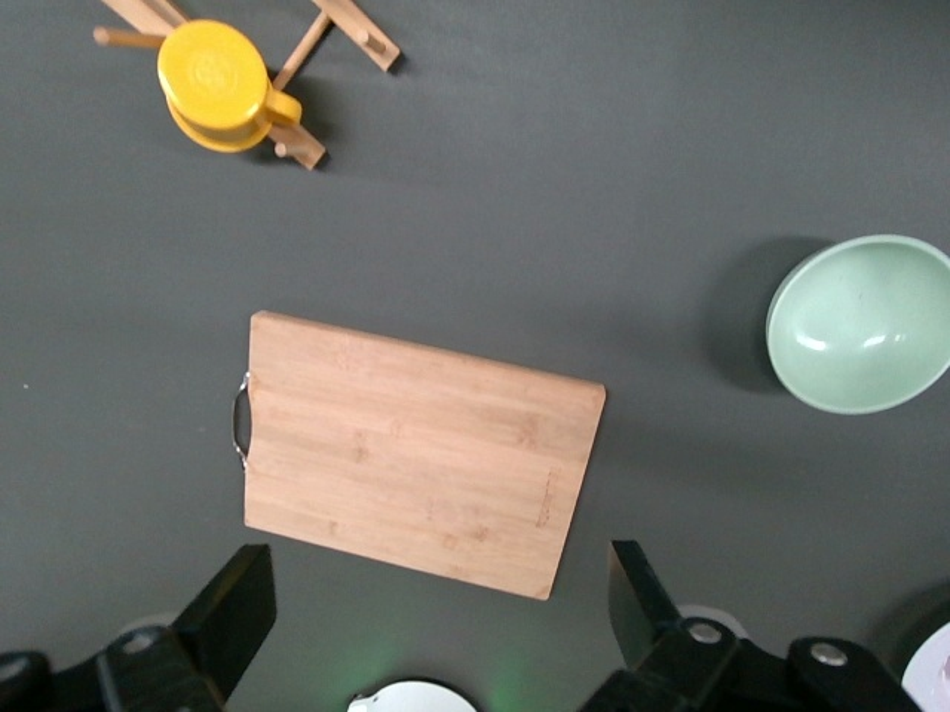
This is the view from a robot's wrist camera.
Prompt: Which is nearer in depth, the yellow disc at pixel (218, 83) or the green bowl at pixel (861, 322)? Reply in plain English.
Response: In the depth comparison of the yellow disc at pixel (218, 83) and the green bowl at pixel (861, 322), the closer one is the yellow disc.

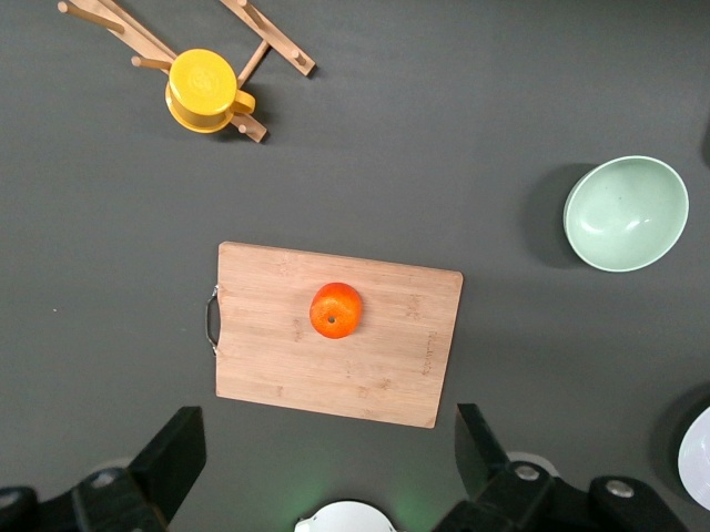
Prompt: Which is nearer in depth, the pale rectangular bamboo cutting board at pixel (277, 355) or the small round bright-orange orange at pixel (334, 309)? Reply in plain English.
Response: In the depth comparison of the pale rectangular bamboo cutting board at pixel (277, 355) and the small round bright-orange orange at pixel (334, 309), the closer one is the small round bright-orange orange.

